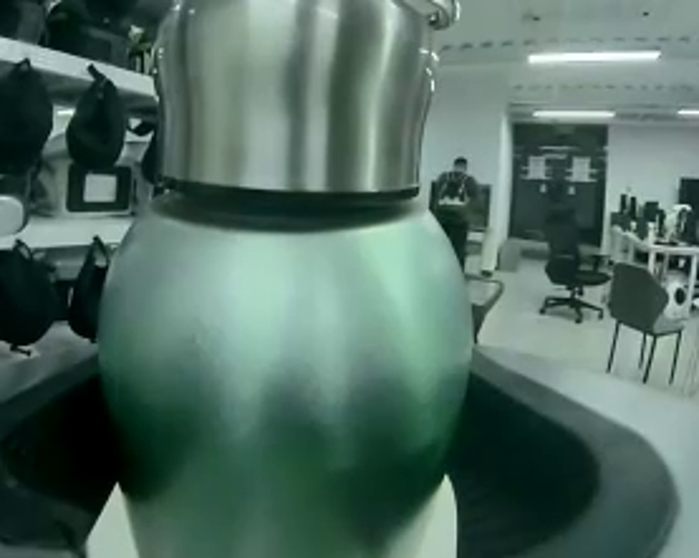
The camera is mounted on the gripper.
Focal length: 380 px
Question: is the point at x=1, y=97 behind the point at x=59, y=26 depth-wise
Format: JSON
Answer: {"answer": false}

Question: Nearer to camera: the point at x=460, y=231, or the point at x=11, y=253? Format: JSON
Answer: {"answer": "point at x=11, y=253"}

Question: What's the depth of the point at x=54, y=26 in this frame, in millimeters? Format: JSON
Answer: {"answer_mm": 692}

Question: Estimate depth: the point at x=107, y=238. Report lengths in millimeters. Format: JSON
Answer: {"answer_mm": 857}

